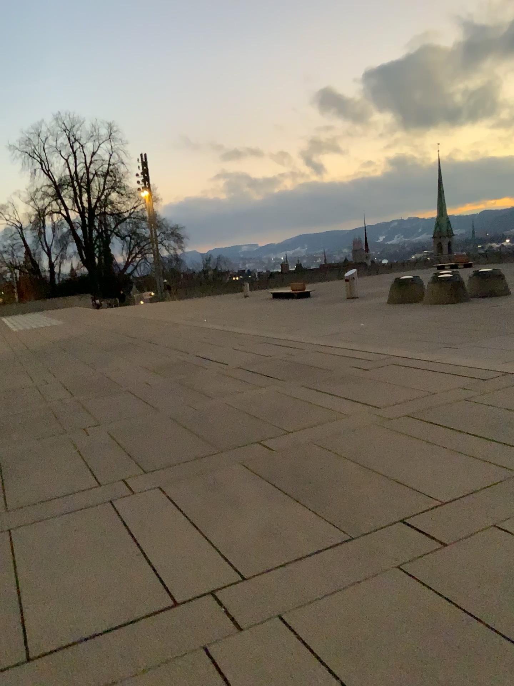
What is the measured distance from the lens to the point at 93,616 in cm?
297

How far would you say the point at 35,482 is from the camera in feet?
16.2

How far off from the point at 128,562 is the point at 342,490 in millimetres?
1593

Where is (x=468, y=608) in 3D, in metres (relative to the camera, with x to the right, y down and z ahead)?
(1.00, 1.29, 2.69)

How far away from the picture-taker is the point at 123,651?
2676 millimetres

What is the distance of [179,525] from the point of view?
3.90m

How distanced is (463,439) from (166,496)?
8.18 ft

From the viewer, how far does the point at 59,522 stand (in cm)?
413

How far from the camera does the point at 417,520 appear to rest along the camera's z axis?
11.8 ft

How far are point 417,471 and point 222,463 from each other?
1658 mm

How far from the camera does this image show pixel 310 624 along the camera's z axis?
2705 mm

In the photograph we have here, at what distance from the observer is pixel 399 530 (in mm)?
3492

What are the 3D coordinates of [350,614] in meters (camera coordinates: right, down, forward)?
(0.46, 1.34, 2.75)

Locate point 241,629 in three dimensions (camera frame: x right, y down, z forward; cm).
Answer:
(-7, 141, 273)

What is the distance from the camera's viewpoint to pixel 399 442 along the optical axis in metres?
4.97
